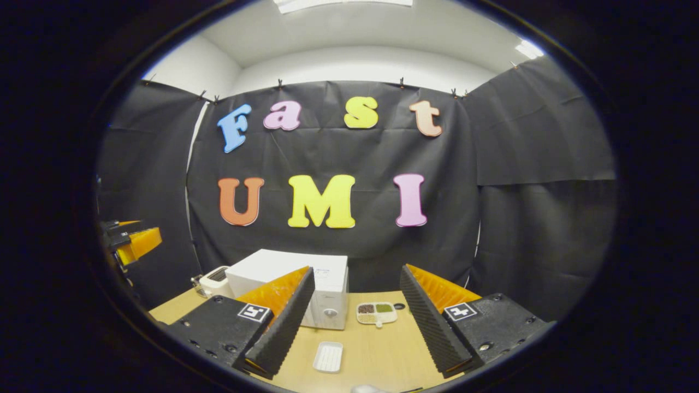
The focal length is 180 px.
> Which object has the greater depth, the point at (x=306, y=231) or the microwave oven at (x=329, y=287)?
the point at (x=306, y=231)
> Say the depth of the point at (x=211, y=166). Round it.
approx. 85 centimetres
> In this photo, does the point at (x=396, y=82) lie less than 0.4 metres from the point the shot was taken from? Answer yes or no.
no
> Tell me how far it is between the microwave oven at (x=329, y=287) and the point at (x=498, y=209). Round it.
approx. 92 centimetres
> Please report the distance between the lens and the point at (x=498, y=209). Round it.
approx. 69 centimetres
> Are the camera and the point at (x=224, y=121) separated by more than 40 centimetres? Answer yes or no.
yes
